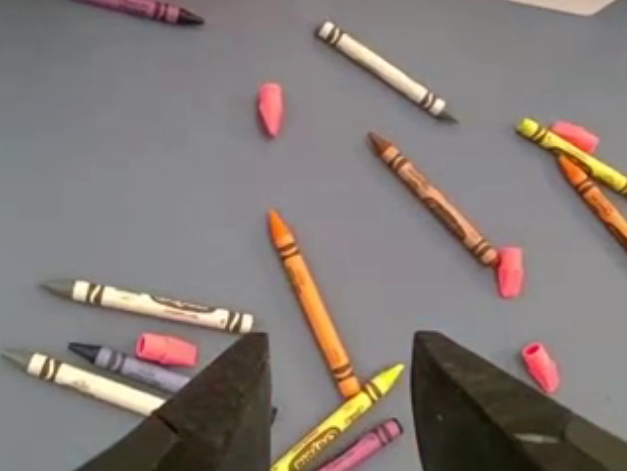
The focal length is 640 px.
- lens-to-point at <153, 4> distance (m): 0.318
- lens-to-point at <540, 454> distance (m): 0.067
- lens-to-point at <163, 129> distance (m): 0.305
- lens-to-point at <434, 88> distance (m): 0.359
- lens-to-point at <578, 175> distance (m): 0.361
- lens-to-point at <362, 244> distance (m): 0.316
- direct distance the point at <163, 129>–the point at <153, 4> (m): 0.065
